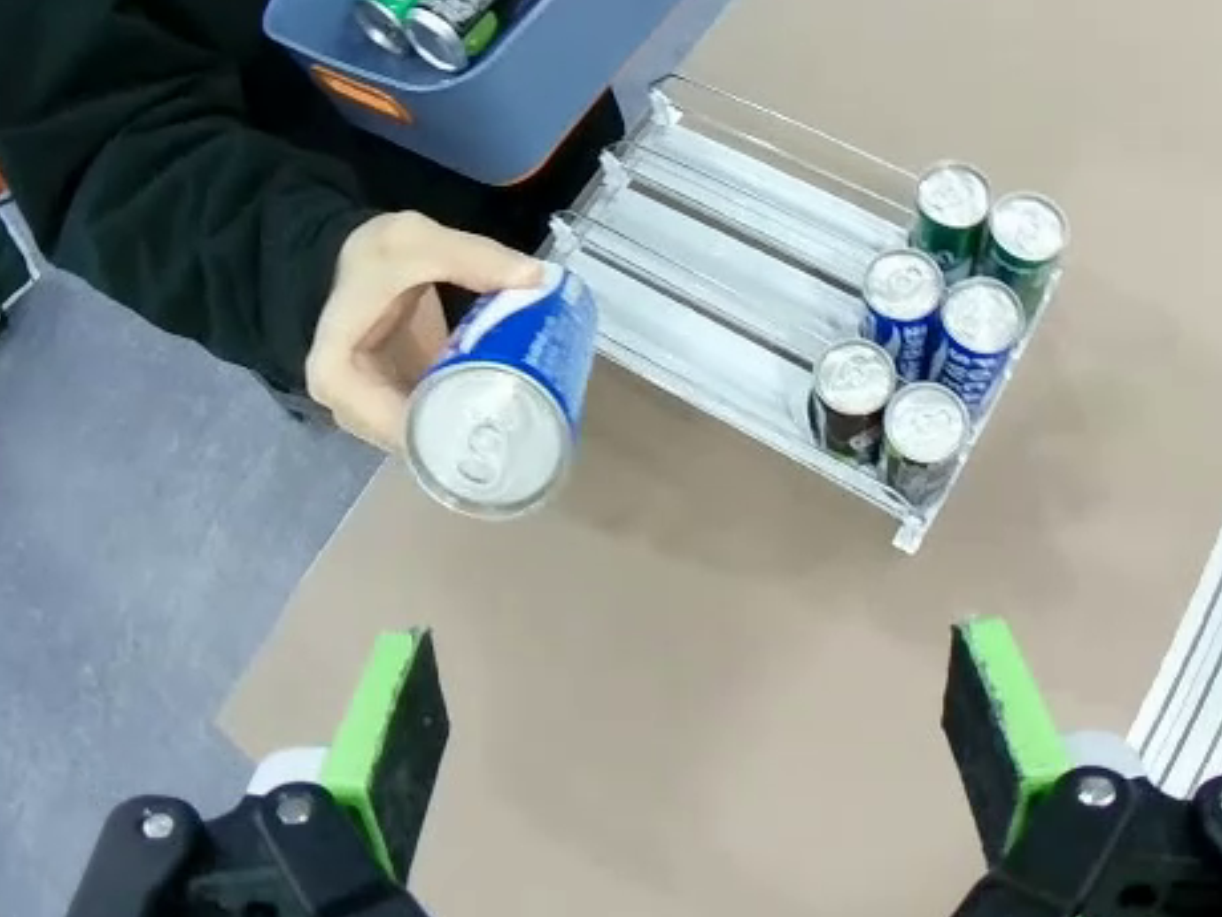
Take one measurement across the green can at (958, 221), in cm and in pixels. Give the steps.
Actual size: about 4.4 cm
Endpoints: (918, 216), (984, 225)
Apparent size = sqrt((984 - 918)^2 + (225 - 216)^2) = 67 px
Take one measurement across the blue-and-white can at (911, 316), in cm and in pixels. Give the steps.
Actual size: about 4.4 cm
Endpoints: (867, 316), (936, 316)
Apparent size = 936 - 867 = 69 px
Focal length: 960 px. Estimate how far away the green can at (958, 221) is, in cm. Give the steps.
Depth = focal length * actual size / apparent size = 960 * 4.4 / 67 = 63.0 cm
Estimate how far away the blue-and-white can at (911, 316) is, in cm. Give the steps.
Depth = focal length * actual size / apparent size = 960 * 4.4 / 69 = 61.2 cm
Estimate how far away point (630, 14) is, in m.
0.55
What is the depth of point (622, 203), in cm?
81.1
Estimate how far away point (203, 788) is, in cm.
148.8
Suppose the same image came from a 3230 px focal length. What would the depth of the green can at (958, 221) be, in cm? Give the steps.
Depth = focal length * actual size / apparent size = 3230 * 4.4 / 67 = 212.1 cm
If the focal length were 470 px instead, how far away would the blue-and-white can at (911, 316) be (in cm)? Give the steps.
Depth = focal length * actual size / apparent size = 470 * 4.4 / 69 = 30.0 cm
